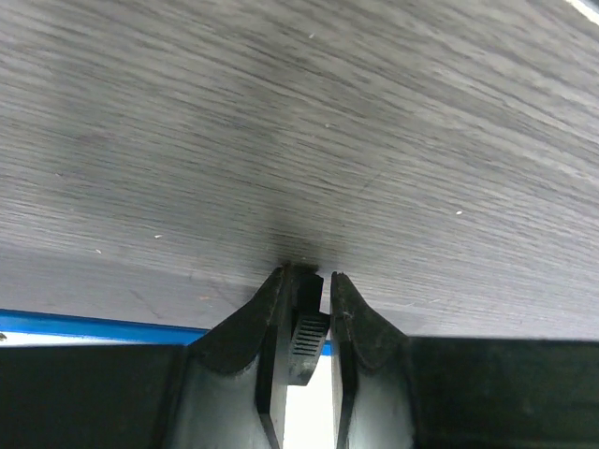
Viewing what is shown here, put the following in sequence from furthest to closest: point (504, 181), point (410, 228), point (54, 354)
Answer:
1. point (410, 228)
2. point (504, 181)
3. point (54, 354)

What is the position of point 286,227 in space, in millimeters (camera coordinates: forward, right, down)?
(126, -4, 1)

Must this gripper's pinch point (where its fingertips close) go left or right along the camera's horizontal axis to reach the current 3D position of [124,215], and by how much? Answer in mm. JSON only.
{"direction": "left", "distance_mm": 53}

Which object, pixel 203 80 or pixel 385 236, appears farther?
pixel 385 236

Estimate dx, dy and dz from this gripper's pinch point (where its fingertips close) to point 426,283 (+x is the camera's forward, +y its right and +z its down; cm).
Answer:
(1.7, 5.0, 0.6)

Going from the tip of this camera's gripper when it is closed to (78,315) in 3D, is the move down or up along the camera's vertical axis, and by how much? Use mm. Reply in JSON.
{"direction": "down", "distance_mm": 22}

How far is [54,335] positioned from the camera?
0.607ft

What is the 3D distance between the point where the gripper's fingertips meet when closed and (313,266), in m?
0.004

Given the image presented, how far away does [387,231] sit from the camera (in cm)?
13.0

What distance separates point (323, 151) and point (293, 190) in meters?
0.017

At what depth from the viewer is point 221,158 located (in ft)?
0.324

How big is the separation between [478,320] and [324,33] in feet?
0.614

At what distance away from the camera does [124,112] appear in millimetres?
86

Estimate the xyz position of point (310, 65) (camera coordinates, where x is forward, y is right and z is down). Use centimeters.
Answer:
(7.7, 0.2, -3.0)

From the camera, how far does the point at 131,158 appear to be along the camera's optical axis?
97 mm

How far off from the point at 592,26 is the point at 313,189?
0.068 metres

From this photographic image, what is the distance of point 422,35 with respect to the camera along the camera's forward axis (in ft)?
0.236

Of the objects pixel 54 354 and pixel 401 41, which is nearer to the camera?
pixel 54 354

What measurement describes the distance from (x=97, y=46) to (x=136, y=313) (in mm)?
137

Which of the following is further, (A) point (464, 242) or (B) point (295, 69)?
(A) point (464, 242)

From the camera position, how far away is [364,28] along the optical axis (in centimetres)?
7.1

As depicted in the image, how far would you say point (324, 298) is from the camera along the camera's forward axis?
16.4 centimetres

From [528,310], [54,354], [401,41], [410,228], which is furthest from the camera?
[528,310]

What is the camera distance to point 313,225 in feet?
0.412

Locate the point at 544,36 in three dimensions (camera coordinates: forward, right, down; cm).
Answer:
(7.2, 4.5, -3.5)

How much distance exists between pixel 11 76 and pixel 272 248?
8.2cm

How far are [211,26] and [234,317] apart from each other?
61 mm
